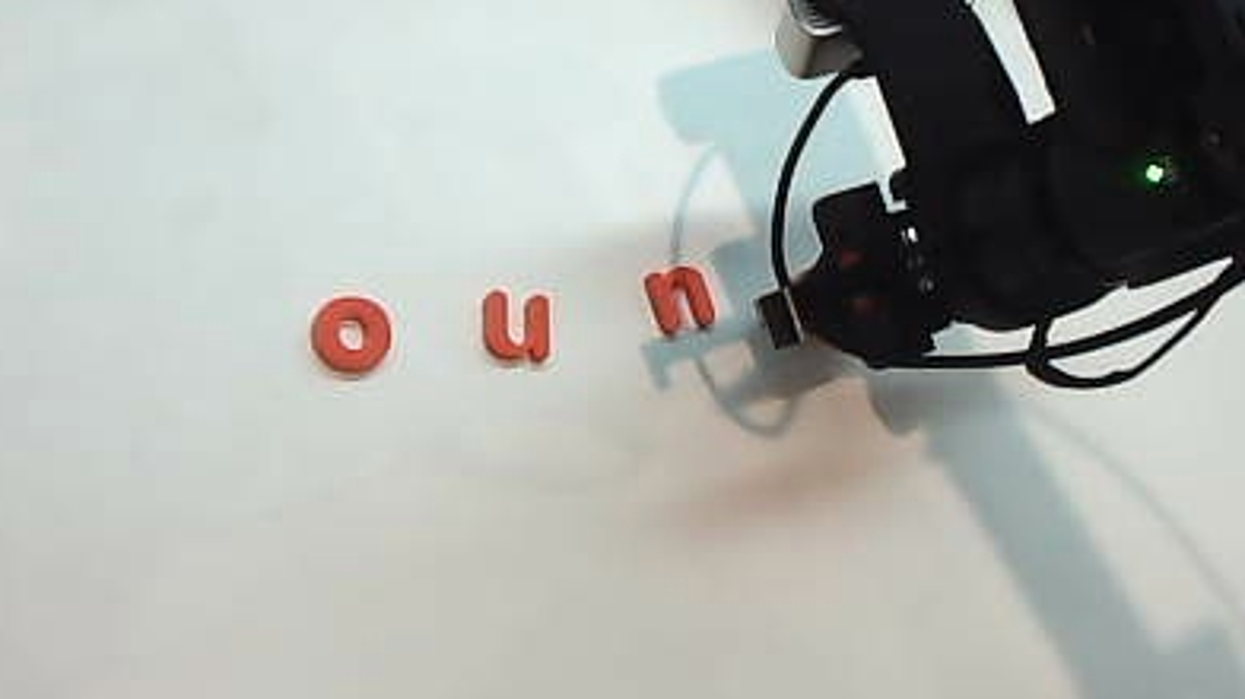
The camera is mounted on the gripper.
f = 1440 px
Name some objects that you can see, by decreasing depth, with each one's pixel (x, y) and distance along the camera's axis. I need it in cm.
- red letter n: [668, 293]; 52.4 cm
- red letter n: [535, 344]; 49.2 cm
- red letter o: [328, 328]; 46.0 cm

